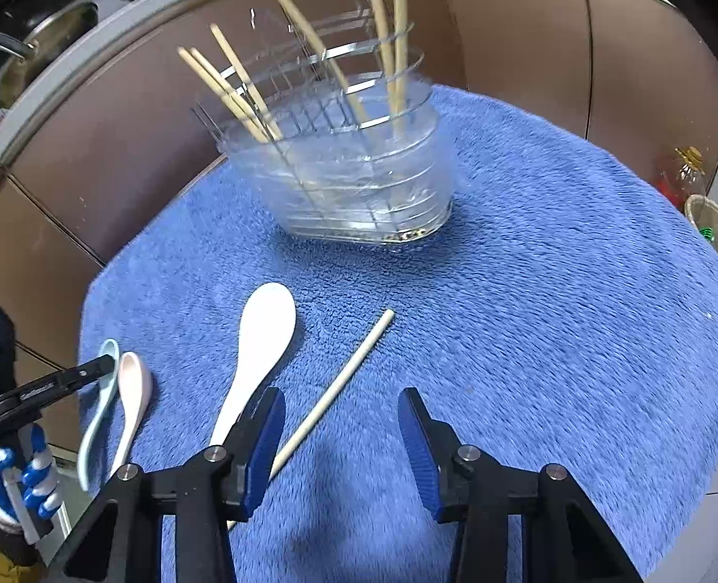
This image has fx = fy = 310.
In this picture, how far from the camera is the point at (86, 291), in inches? Approximately 16 inches.
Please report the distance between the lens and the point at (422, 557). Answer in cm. Approximately 10 centimetres.
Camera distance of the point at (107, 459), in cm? Approximately 18 centimetres.
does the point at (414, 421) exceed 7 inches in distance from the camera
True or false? False.
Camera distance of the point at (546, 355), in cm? Approximately 14 centimetres.
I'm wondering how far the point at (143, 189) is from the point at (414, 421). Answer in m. Approximately 0.55 metres.
